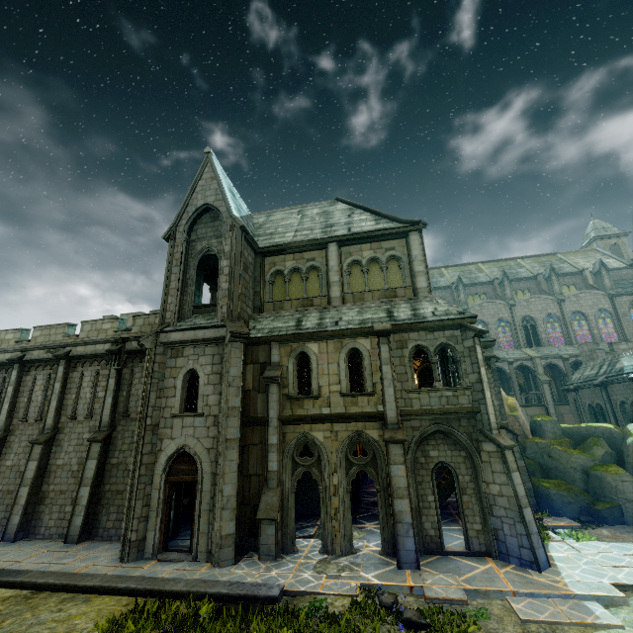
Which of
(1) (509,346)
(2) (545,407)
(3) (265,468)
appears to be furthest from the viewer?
(1) (509,346)

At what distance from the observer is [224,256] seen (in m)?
15.4

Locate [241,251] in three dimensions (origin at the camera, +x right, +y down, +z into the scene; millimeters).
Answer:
(-3687, -3198, 15625)

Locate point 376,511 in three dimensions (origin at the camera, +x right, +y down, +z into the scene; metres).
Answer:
(3.19, 10.41, 16.86)

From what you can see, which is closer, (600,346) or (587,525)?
(587,525)

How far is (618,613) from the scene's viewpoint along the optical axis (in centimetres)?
791

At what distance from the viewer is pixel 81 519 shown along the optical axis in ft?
46.6

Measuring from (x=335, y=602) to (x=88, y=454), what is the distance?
13.5 metres

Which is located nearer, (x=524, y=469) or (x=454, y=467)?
(x=454, y=467)

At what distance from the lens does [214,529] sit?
38.1ft

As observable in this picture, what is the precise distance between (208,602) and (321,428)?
6328mm

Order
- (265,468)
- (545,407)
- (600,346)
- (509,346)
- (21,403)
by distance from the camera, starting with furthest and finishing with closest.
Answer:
(509,346) → (600,346) → (545,407) → (21,403) → (265,468)

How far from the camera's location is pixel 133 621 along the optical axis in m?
7.52

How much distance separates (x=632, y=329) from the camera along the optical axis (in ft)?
130

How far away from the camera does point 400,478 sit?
444 inches

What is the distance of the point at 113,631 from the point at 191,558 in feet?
17.1

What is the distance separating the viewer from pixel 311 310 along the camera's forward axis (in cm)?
1588

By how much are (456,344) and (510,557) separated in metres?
7.23

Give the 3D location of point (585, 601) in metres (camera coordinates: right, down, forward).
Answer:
(7.05, 7.49, 8.30)

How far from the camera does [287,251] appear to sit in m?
17.4

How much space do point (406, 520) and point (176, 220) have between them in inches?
665

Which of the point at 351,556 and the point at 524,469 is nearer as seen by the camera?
the point at 351,556

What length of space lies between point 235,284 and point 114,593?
11561 millimetres
